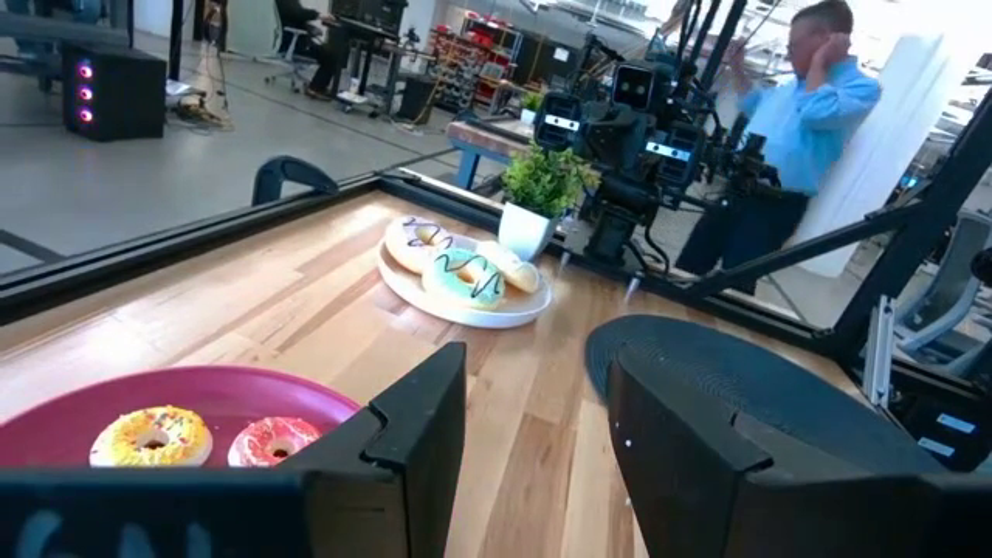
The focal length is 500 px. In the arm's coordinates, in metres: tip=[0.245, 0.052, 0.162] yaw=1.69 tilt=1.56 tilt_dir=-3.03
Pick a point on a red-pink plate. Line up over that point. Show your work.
Red-pink plate: pixel (233, 396)
Spot straight below the gripper: below the picture
Gap right in the picture ≈ -0.130 m
Gap up in the picture ≈ 0.159 m
Picture right, in the arm's axes = (cos(yaw), sin(yaw)) = (cos(1.69), sin(1.69)) = (-0.119, 0.993)
Picture up, in the arm's axes = (-sin(yaw), cos(yaw)) = (-0.993, -0.119)
Move = gap right × picture right + gap up × picture up = -0.130 × (-0.119, 0.993) + 0.159 × (-0.993, -0.119) = (-0.142, -0.148) m
Target = tip + move = (0.245, 0.052) + (-0.142, -0.148) = (0.103, -0.096) m
Length of the move = √((-0.142)² + (-0.148)²) = 0.205 m
Lined up already (within 0.02 m)? 0.205 ≥ 0.02, so no
